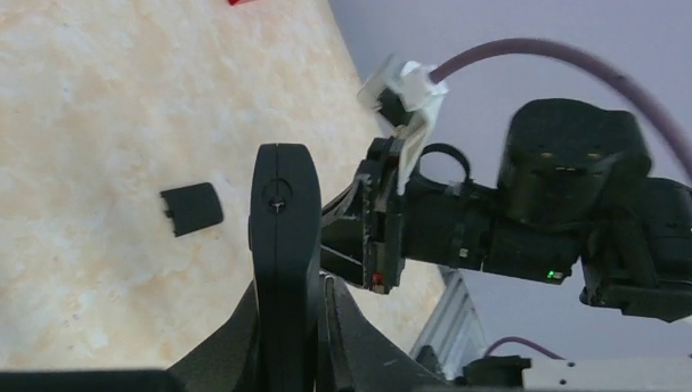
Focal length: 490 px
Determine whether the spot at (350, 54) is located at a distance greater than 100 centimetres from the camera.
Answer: nope
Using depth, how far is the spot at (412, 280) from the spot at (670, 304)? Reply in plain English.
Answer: Measured point to point, the spot at (412, 280) and the spot at (670, 304) are 43.2 centimetres apart.
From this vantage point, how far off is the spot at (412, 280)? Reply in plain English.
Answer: The estimated depth of the spot at (412, 280) from the camera is 71.8 centimetres.
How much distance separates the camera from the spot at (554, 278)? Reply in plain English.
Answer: The camera sees the spot at (554, 278) at a depth of 32.3 centimetres.
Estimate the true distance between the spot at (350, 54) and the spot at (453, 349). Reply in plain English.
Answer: In the real scene, the spot at (350, 54) and the spot at (453, 349) are separated by 48.8 centimetres, point to point.
